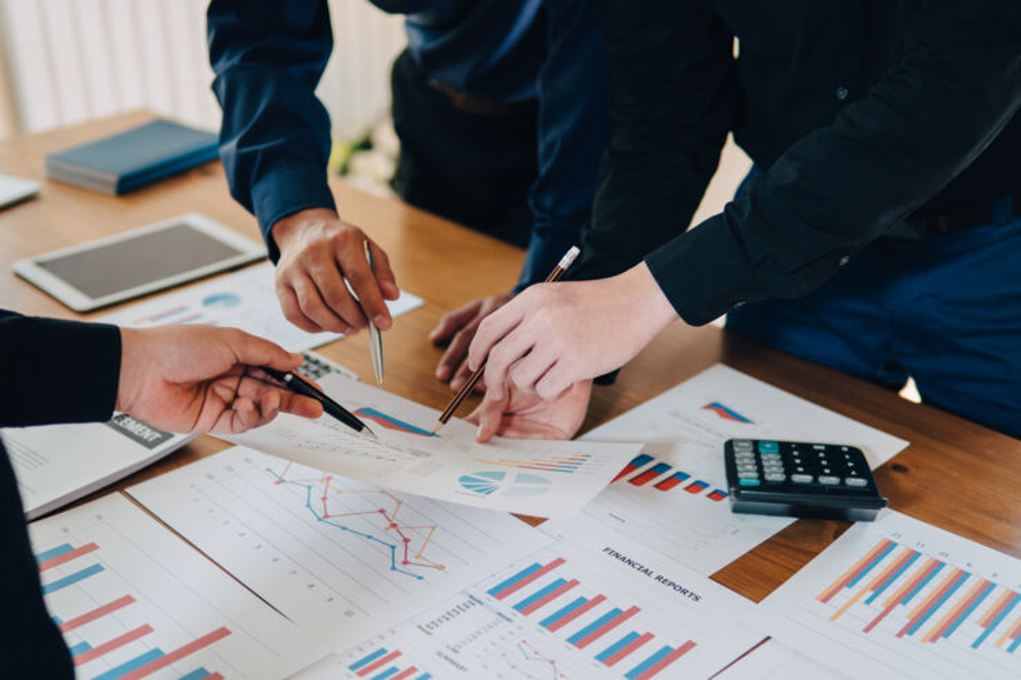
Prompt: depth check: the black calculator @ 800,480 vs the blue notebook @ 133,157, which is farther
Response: The blue notebook

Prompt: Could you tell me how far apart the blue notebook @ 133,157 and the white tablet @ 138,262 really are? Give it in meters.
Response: 0.250 meters

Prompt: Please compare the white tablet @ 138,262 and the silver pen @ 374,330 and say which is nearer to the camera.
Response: The silver pen

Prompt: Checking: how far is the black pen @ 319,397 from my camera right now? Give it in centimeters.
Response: 98.9 centimeters

